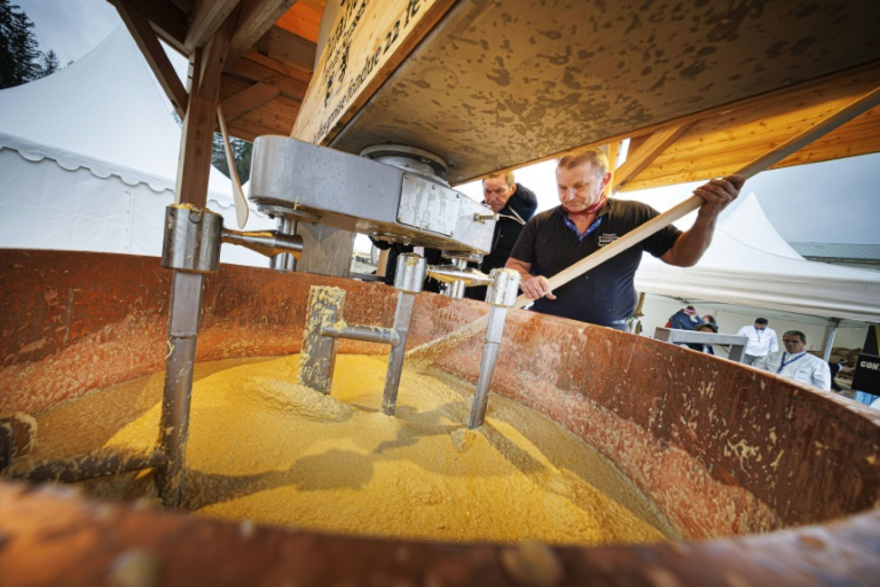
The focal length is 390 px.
Euclidean distance the man with lanyard seen at (597, 232) to the man in navy jacket seen at (508, 222) (metres): 0.75
less depth (the man with lanyard seen at (597, 232) vs the man in navy jacket seen at (508, 222)): man with lanyard
